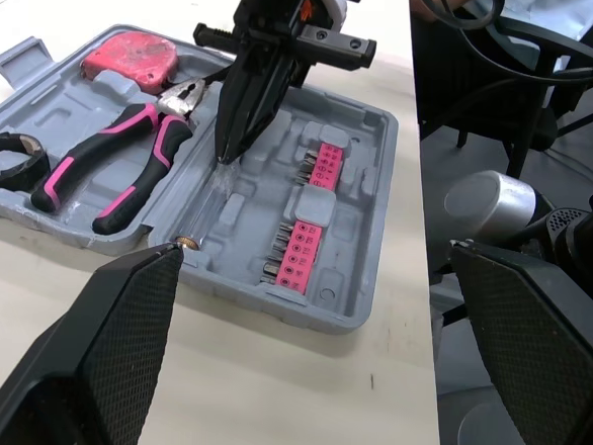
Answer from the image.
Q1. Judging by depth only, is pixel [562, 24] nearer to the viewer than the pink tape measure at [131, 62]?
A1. No.

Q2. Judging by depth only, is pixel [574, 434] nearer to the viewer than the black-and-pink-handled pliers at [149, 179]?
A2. Yes.

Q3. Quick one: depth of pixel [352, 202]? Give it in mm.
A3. Its depth is about 257 millimetres.

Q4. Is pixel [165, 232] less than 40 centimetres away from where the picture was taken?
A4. Yes.

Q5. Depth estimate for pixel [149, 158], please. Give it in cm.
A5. The depth is 25.1 centimetres.

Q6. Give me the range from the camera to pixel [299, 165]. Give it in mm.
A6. Pixel [299, 165] sits about 268 millimetres away.

